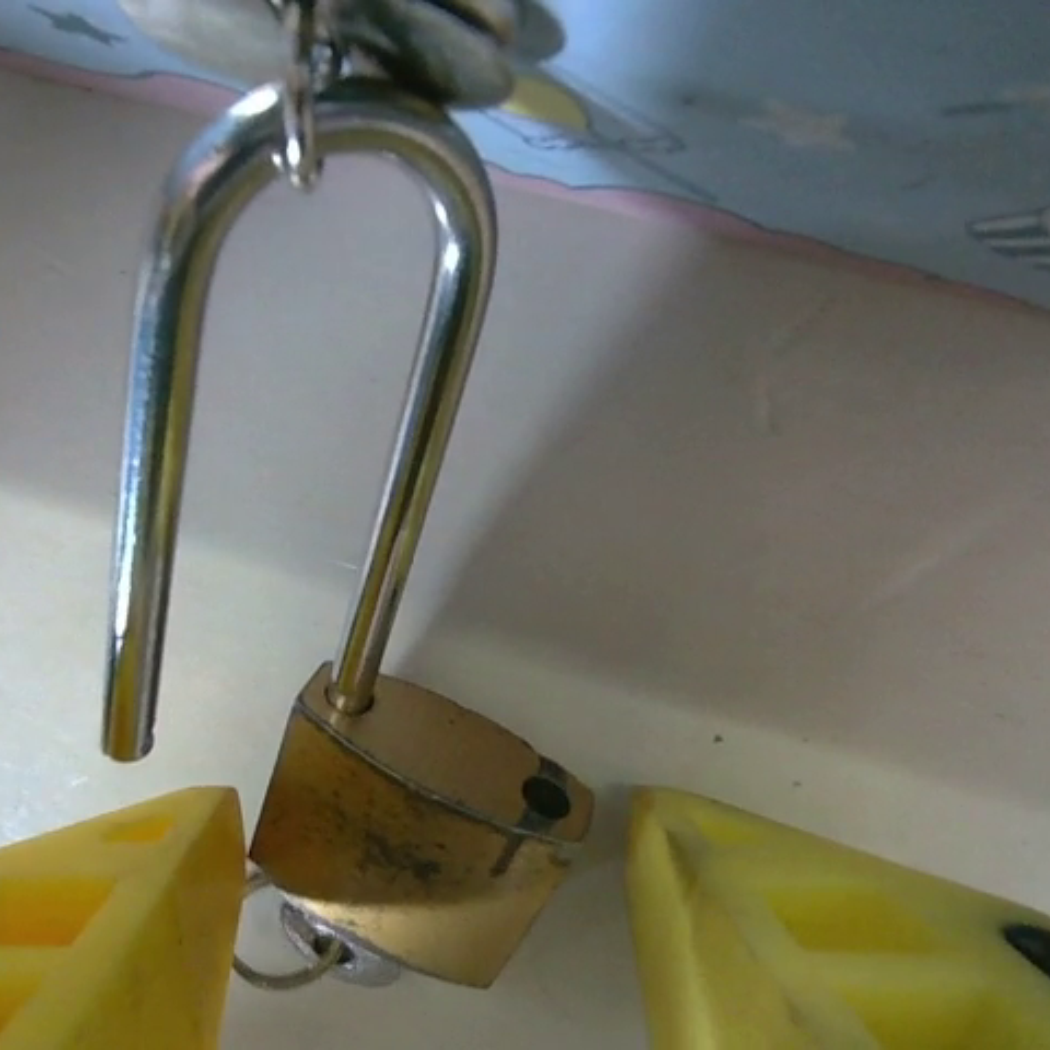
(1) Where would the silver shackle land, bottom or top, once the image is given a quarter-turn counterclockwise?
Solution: bottom
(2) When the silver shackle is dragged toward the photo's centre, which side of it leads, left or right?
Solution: right
